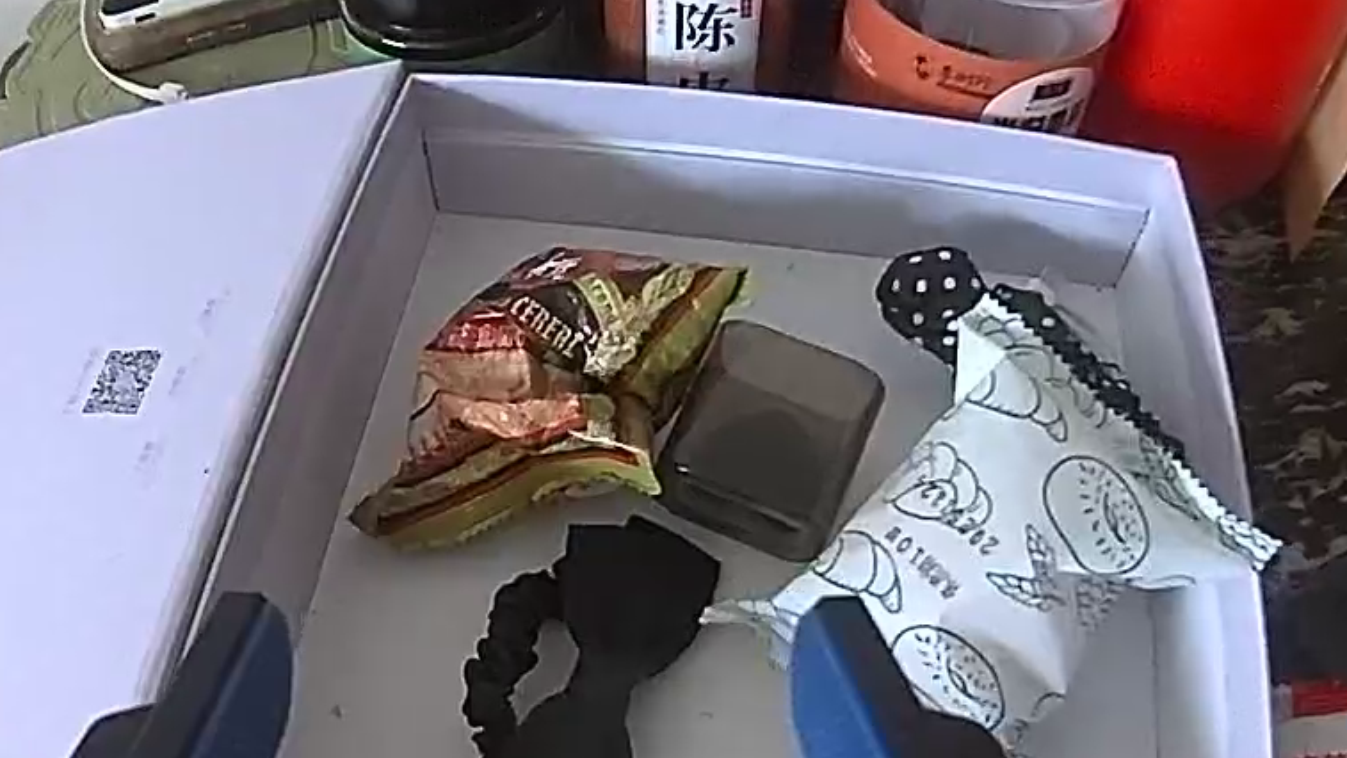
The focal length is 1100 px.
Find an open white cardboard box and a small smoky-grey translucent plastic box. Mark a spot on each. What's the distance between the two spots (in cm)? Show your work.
Open white cardboard box: at (1180, 379), depth: about 25.3 cm
Small smoky-grey translucent plastic box: at (766, 431), depth: about 25.5 cm
Offset in the image plane: about 11.5 cm
Depth offset = 25.5 - 25.3 = 0.2 cm
Total distance = sqrt(offset in the image plane^2 + depth offset^2) = sqrt(11.5^2 + 0.2^2) = 11.5 cm
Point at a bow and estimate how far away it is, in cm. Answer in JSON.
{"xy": [577, 716], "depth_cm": 23.3}
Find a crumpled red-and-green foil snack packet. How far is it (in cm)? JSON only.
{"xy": [540, 394], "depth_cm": 25.7}
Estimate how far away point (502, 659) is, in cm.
23.8
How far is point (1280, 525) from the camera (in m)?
0.264
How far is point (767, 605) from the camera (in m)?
0.240
